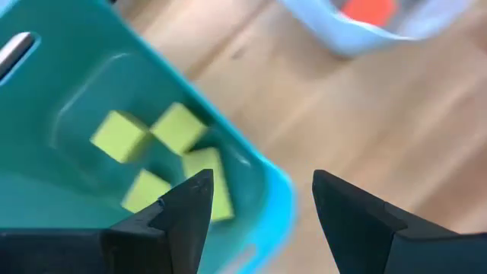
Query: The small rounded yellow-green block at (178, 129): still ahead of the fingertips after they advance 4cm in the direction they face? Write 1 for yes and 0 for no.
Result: 1
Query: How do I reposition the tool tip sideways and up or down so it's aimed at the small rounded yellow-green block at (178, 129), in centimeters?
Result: In the wrist camera view, aligning the jaws with the small rounded yellow-green block at (178, 129) takes a move of 6.0cm left and 0.0cm up.
